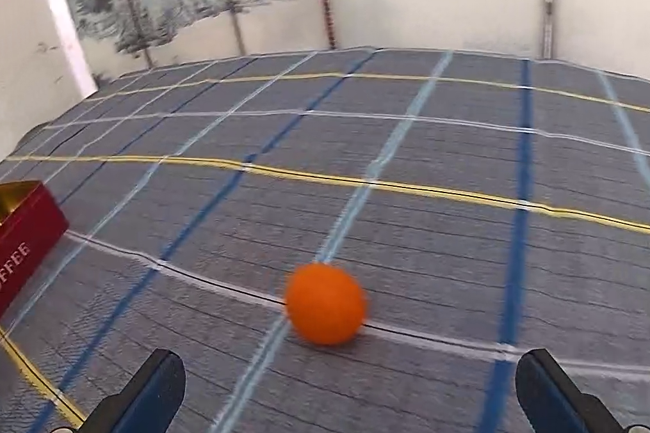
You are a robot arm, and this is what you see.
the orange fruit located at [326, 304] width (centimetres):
4
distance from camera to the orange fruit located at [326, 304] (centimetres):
16
